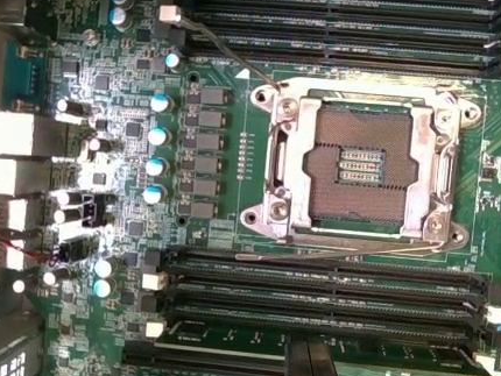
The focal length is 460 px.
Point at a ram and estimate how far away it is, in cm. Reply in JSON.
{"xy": [396, 348], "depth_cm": 20.0}
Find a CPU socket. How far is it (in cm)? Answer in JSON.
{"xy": [367, 161], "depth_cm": 20.9}
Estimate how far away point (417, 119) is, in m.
0.202
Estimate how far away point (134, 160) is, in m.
0.216
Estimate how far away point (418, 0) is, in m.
0.203
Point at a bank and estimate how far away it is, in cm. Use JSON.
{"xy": [320, 296], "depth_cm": 21.0}
